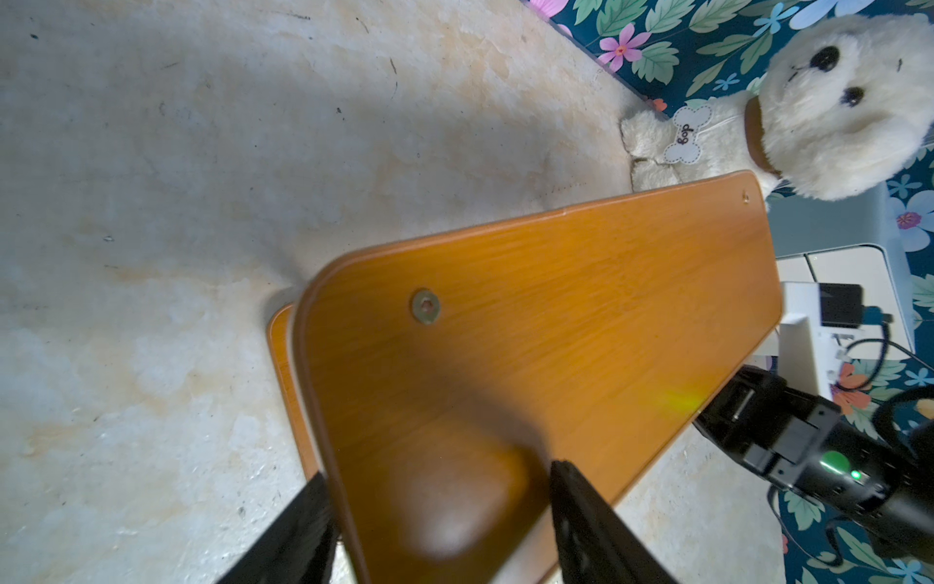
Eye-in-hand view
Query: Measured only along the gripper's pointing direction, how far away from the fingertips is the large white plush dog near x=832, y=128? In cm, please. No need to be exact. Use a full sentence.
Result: Along where the gripper points, the separation between its tips and the large white plush dog near x=832, y=128 is 24 cm.
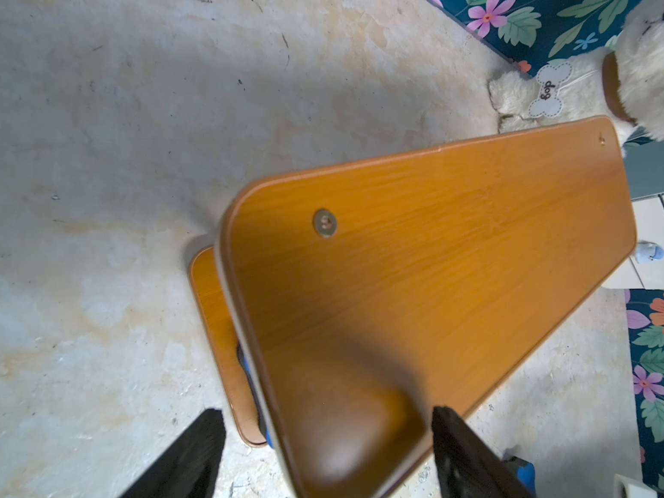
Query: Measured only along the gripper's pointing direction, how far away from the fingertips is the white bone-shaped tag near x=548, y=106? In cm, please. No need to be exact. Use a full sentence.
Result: Along where the gripper points, the separation between its tips and the white bone-shaped tag near x=548, y=106 is 33 cm.
